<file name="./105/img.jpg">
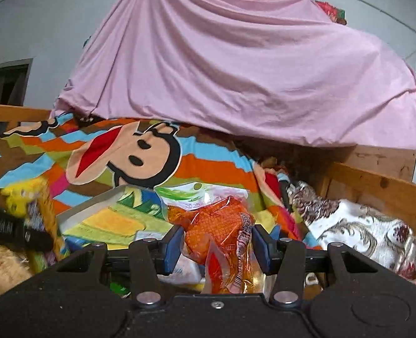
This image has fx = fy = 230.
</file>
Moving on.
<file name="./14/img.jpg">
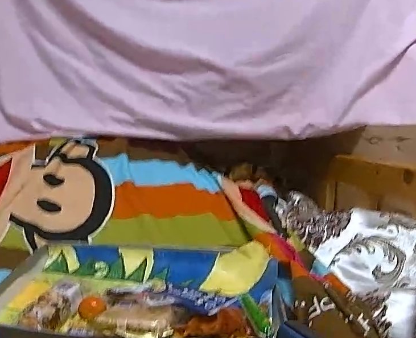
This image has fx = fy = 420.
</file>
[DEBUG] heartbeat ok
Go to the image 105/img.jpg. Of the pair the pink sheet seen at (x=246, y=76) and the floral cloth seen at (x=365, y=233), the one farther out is the pink sheet.
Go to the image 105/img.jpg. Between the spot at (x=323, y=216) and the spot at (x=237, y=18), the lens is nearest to the spot at (x=323, y=216).
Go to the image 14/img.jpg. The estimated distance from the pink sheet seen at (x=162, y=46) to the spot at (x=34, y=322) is 66.9cm.
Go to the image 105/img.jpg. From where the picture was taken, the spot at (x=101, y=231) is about 37.1cm away.
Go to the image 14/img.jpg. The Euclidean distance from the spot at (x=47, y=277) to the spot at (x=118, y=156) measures 33.4cm.
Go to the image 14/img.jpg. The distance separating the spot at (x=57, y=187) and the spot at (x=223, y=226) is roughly 31.6cm.
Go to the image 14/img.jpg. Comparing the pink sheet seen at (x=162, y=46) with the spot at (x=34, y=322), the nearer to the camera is the spot at (x=34, y=322).
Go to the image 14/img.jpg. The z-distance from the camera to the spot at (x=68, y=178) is 78.2cm.
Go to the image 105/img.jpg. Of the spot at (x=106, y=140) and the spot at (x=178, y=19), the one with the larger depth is the spot at (x=178, y=19).
